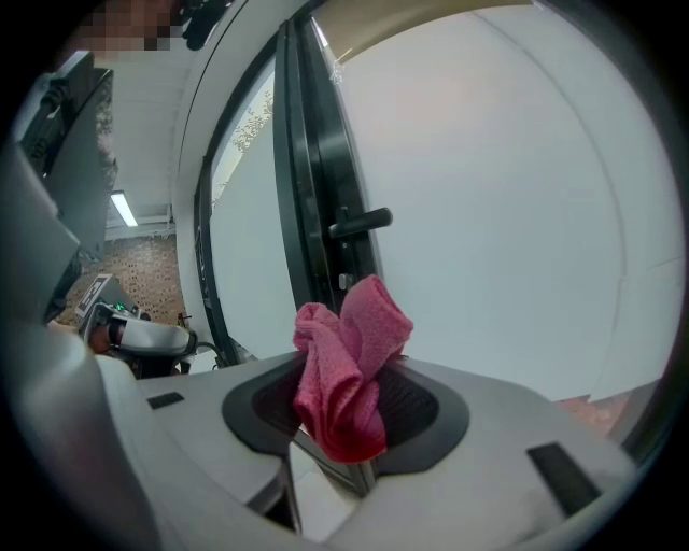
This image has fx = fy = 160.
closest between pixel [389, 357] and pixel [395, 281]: pixel [389, 357]
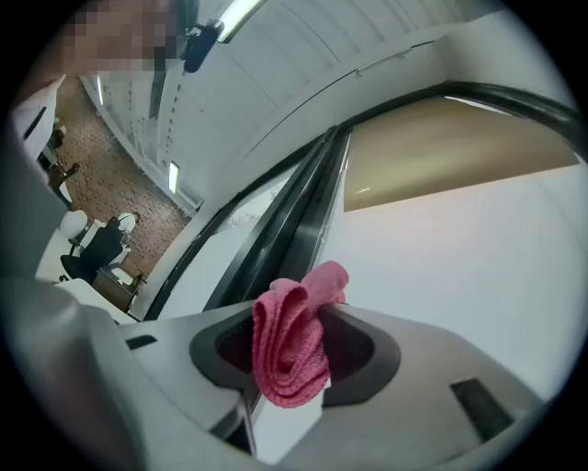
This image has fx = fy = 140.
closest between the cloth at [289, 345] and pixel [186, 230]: the cloth at [289, 345]
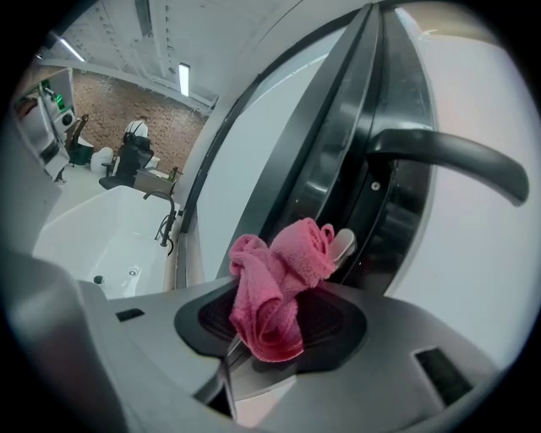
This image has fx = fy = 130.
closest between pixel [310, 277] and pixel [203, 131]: pixel [310, 277]
